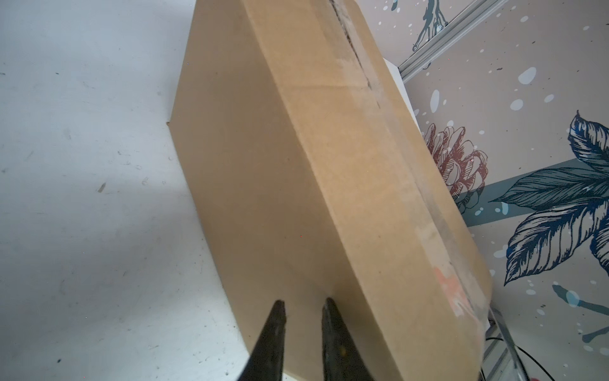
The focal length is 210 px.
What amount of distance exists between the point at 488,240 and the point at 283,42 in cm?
68.9

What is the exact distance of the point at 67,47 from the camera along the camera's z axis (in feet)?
0.630

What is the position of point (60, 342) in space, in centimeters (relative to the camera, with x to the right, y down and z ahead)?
(-15.7, 9.4, 13.8)

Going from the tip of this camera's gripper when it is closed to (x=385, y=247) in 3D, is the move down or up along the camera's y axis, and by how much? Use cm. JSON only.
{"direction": "up", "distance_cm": 2.4}

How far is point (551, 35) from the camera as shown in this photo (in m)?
0.473

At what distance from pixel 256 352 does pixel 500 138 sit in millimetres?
714

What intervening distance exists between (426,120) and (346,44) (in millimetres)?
670

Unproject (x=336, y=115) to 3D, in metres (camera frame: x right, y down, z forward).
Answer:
(0.017, -0.033, 0.108)

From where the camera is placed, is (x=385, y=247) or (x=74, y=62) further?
(x=74, y=62)

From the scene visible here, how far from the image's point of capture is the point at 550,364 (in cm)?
45.9

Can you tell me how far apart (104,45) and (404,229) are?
0.307m

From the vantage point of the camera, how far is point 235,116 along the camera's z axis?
0.119 m

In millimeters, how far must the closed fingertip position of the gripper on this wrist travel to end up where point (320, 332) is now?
21

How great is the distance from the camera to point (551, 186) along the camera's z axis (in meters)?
0.464

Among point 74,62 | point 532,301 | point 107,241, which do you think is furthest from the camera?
point 532,301

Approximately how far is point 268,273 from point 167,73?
238mm

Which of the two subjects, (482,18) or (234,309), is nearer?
(234,309)

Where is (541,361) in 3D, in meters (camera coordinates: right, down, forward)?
(0.526, 0.362, 0.470)

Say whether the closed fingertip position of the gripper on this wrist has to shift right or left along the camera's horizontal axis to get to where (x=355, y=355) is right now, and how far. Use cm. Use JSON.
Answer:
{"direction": "right", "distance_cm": 1.7}

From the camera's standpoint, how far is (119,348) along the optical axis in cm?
15.2

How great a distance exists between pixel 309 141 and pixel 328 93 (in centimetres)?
3.4

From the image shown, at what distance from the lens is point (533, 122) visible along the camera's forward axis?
48.9 centimetres

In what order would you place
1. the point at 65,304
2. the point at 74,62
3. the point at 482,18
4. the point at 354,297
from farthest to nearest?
the point at 482,18 → the point at 74,62 → the point at 65,304 → the point at 354,297

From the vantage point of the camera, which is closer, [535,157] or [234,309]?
[234,309]

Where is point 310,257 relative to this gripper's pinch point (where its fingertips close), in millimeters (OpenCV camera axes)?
(4, -20, 4)

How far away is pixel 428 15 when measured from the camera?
1.957ft

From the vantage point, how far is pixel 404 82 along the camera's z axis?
757 mm
